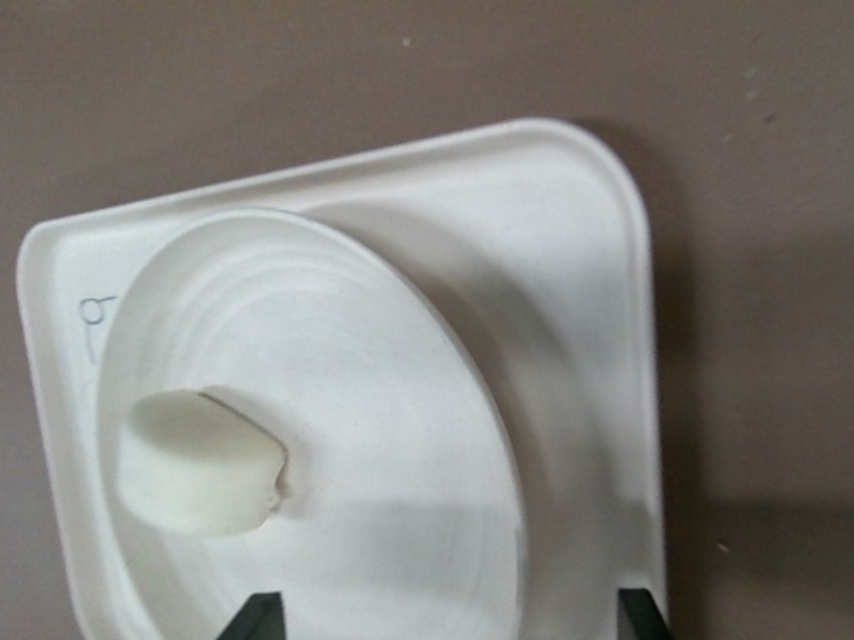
Query: What does the bun @ [199, 460] measure across? Roughly is fine. Spell it out.
Result: fifty-six millimetres
Query: Could you figure out which of the bun @ [199, 460] and the tray @ [602, 295] is farther away?
Result: the bun
Query: Checking: how far is the bun @ [199, 460] from the tray @ [602, 295]? Roughly is fine. Spell it out.
Result: one hundred forty-eight millimetres
